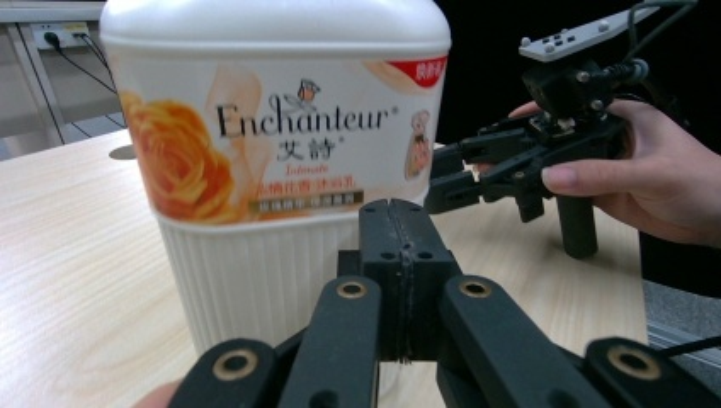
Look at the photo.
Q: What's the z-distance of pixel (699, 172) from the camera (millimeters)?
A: Depth: 216 mm.
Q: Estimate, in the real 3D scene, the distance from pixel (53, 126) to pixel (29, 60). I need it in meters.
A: About 0.233 m, straight-line.
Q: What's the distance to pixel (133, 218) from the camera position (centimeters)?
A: 32.8 cm.
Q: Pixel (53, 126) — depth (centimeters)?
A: Pixel (53, 126) sits about 136.5 cm away.
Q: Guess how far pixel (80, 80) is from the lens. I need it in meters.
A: 1.369 m from the camera.
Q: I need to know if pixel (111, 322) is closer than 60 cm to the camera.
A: Yes
